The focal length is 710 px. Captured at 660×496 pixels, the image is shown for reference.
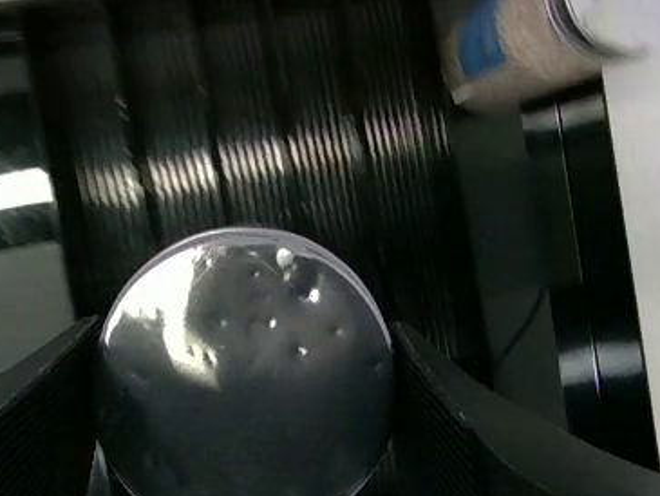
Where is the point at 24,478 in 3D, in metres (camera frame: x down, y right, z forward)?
(0.033, -0.043, 0.097)

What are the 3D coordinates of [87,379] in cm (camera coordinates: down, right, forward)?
(2.4, -4.5, 12.8)

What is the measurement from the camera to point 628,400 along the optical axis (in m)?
0.420

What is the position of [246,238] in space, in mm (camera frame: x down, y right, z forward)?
(-2, -15, 123)

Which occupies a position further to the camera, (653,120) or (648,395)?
(653,120)

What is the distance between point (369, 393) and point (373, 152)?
0.295 m

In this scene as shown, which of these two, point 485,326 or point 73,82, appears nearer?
point 73,82

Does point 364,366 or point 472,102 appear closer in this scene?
point 364,366

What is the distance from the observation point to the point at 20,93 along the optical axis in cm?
37.5

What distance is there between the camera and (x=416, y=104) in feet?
1.346

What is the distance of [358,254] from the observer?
1.346 feet

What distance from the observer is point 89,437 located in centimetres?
12.9

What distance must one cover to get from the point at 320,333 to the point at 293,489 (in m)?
0.028

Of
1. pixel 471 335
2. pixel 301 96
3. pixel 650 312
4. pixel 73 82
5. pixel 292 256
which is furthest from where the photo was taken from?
pixel 650 312

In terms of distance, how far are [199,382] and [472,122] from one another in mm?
335

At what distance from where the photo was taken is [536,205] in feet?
1.427

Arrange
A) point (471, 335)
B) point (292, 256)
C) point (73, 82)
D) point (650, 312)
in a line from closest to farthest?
1. point (292, 256)
2. point (73, 82)
3. point (471, 335)
4. point (650, 312)

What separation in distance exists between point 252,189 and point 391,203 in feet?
0.265

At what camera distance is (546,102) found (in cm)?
43.0

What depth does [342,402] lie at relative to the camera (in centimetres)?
12.4

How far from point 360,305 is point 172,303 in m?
0.033

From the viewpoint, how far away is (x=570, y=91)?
0.412m

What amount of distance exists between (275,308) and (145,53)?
0.296m
